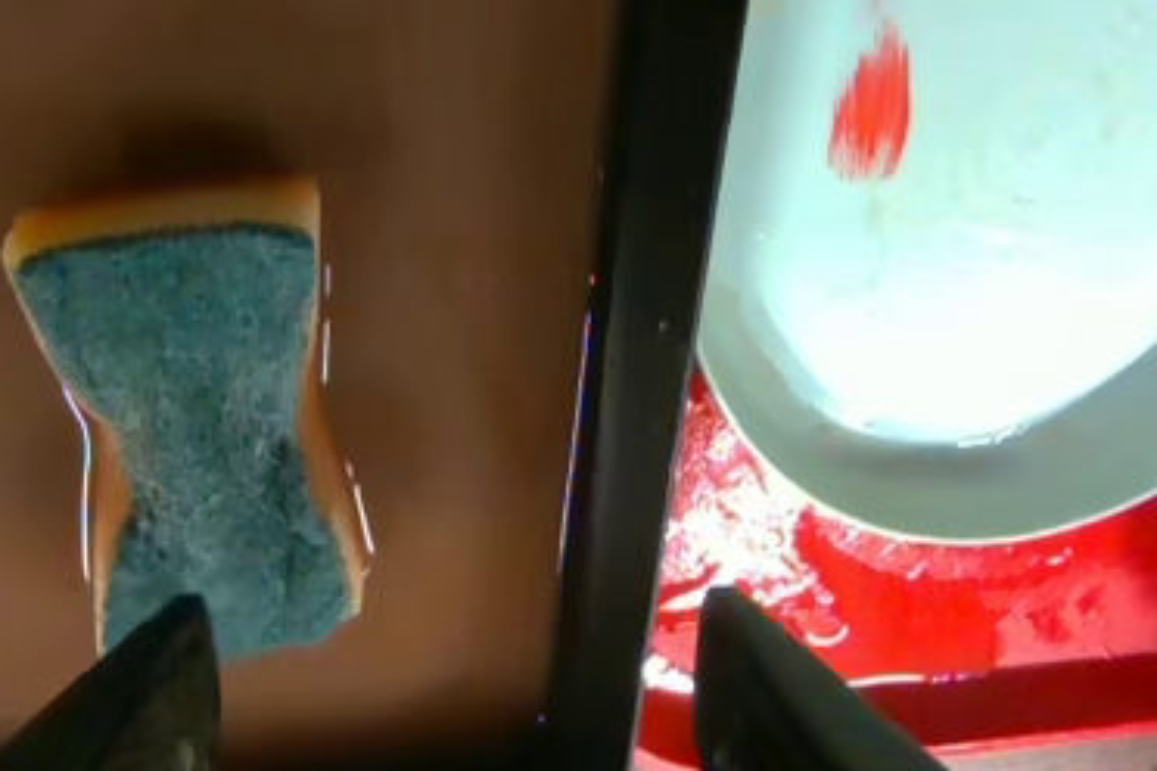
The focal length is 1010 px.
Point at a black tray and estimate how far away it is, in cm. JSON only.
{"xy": [632, 194], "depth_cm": 20.9}
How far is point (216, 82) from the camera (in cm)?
19.4
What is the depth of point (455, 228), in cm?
21.2
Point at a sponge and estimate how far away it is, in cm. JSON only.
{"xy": [197, 427], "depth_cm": 18.1}
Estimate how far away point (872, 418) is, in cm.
24.8
